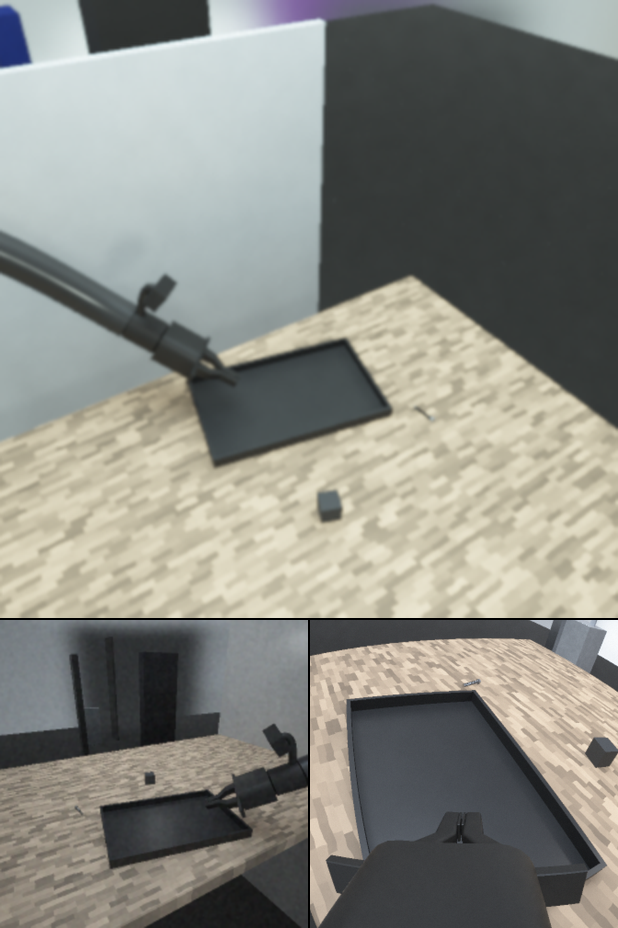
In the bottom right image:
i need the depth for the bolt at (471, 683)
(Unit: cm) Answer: 40.0
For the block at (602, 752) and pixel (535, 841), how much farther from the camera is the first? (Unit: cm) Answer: 7.9
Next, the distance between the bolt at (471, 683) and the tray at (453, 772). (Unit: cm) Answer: 20.1
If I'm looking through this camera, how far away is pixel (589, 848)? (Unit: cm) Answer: 20.1
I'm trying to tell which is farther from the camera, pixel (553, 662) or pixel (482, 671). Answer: pixel (553, 662)
